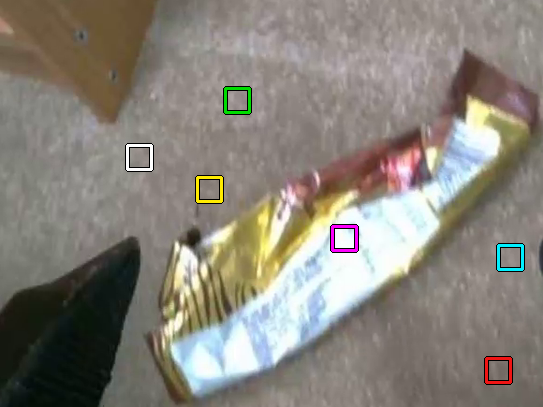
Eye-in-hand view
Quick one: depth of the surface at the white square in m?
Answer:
0.295 metres.
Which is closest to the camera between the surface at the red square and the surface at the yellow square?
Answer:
The surface at the red square.
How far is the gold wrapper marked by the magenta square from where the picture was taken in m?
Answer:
0.218 metres.
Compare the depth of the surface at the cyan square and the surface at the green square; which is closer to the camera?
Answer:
The surface at the cyan square.
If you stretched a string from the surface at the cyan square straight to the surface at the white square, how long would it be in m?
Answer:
0.219 metres.
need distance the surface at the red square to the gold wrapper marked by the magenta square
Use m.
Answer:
0.084 metres.
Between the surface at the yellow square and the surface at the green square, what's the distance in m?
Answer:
0.044 metres.
